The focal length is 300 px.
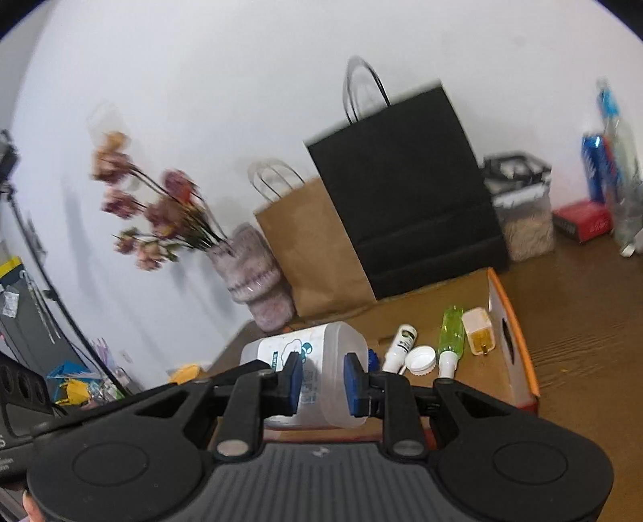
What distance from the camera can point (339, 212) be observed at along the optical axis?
50.7 cm

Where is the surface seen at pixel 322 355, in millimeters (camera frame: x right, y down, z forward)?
(0, 32, 144)

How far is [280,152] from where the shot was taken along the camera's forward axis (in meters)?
0.588

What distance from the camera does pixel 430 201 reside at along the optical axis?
17.27 inches

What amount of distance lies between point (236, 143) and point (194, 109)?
0.526 ft

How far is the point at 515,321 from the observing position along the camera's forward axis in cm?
24.7

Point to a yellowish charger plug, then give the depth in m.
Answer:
(478, 331), 0.312 m

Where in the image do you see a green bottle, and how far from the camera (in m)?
[451, 333], 0.351 m

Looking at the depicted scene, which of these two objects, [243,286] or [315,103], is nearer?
[315,103]

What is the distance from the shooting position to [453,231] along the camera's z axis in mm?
447

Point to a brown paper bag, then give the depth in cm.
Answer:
(310, 249), 60.8 cm

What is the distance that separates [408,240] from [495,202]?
0.535 ft

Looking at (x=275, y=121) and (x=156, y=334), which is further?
(x=156, y=334)

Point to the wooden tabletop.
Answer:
(583, 341)

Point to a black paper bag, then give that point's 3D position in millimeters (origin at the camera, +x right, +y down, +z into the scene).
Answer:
(406,192), at (134, -154, 446)

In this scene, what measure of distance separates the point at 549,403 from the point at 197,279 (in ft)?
3.003

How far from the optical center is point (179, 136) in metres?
0.638

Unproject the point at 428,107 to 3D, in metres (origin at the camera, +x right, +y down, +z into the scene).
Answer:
(0.157, -0.270, 0.364)

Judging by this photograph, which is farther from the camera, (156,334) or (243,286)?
(156,334)

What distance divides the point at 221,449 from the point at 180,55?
0.841m

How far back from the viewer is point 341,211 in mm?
505

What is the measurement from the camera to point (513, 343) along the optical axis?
248mm
